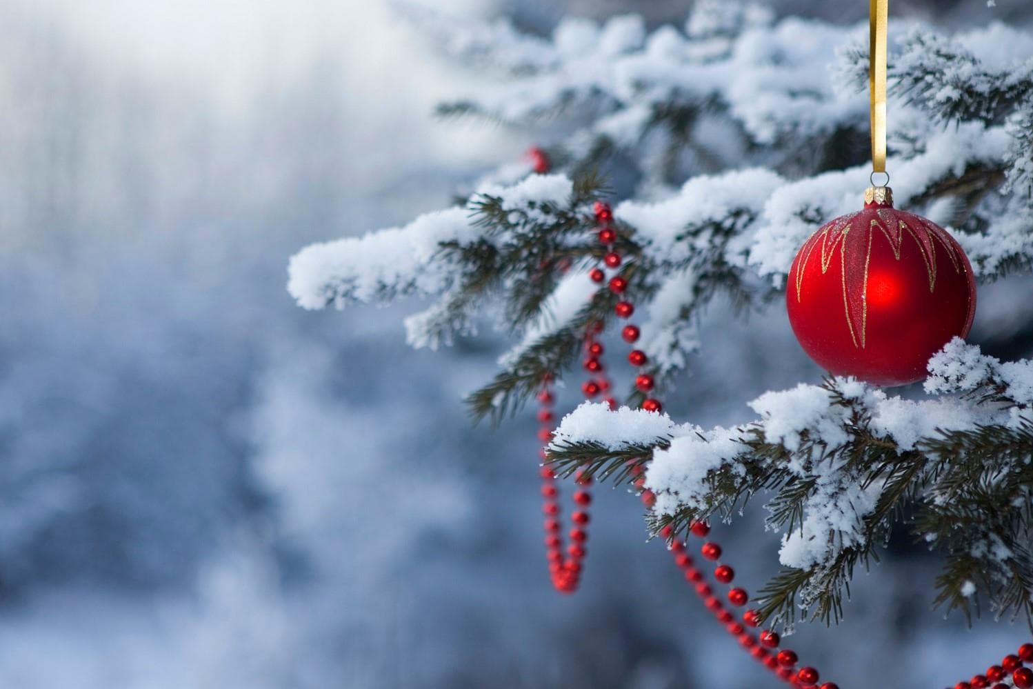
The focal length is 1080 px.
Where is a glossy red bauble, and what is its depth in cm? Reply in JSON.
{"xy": [880, 294], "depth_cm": 42.1}
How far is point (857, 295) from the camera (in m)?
0.427
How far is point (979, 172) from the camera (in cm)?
52.8
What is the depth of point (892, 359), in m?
0.430
